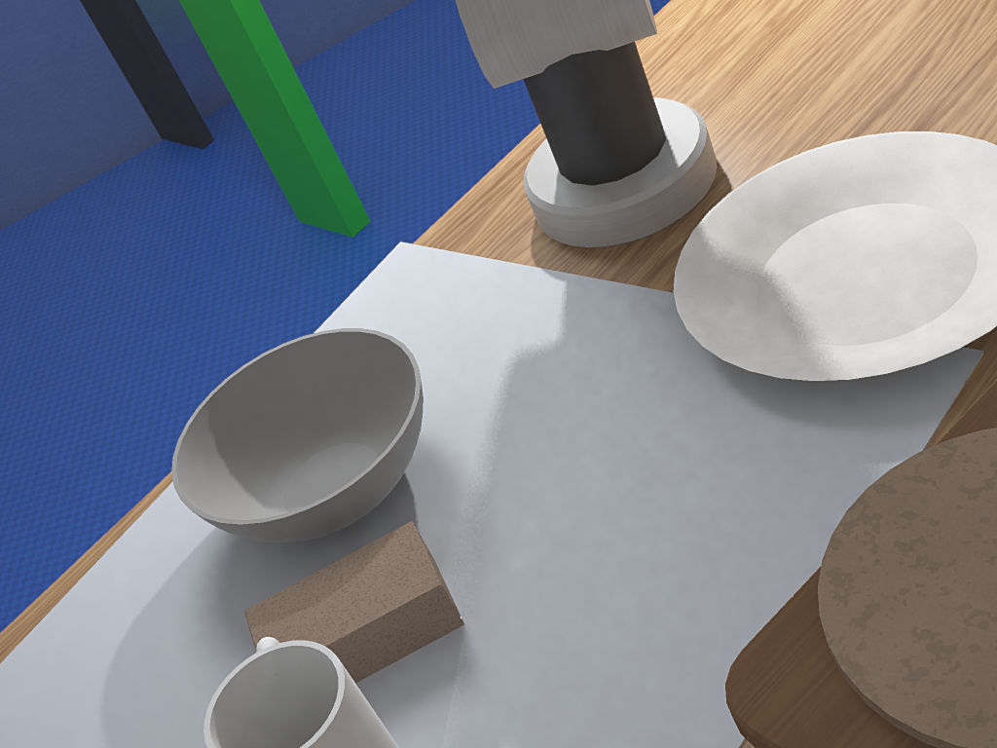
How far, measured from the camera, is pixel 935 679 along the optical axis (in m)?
0.329

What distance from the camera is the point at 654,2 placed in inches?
116.90

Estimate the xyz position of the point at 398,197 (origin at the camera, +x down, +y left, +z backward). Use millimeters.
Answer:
(-332, 188, -2760)

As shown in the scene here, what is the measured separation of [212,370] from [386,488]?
5.809 ft

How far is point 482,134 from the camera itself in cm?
282.2

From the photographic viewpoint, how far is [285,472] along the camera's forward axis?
921 millimetres

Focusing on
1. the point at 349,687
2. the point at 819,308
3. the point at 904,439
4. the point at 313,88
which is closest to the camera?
the point at 349,687

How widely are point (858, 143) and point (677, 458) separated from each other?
0.261m

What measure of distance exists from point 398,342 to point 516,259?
0.158 m

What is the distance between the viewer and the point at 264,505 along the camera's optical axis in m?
0.901

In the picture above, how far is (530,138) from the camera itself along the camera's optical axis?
112.6cm

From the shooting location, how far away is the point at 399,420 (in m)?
0.902

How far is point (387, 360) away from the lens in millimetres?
905

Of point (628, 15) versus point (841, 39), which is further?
point (841, 39)

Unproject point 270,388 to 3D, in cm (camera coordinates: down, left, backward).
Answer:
(0.9, 14.5, -93.4)

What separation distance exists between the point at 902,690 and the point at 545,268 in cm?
68.3

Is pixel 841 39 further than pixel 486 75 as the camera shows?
Yes
